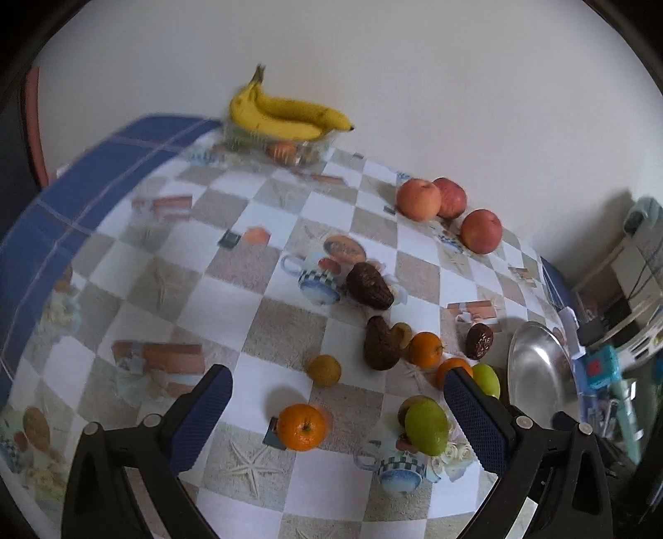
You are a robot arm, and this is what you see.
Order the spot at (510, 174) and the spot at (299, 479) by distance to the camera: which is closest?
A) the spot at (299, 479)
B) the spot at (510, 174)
A)
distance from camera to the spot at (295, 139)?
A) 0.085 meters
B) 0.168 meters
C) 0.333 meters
C)
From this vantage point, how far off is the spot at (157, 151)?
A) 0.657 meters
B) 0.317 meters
B)
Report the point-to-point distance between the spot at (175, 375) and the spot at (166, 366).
0.012 meters
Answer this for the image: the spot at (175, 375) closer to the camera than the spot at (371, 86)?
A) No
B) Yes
B)
